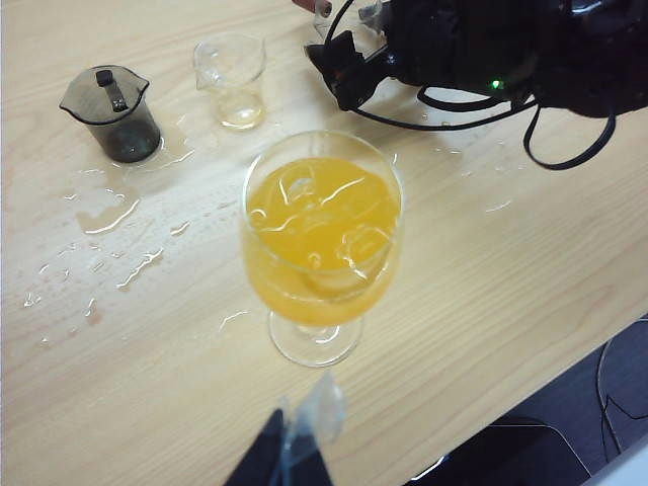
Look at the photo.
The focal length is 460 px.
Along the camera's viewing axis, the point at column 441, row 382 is 34.6 cm out.
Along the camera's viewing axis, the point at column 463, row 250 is 39.0 cm out.
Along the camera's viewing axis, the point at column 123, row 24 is 47.2 cm out.
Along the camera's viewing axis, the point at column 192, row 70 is 45.4 cm out.
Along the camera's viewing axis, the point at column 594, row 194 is 41.8 cm out.
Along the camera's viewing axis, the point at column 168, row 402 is 33.2 cm out.
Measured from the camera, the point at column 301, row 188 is 19.9 cm away.
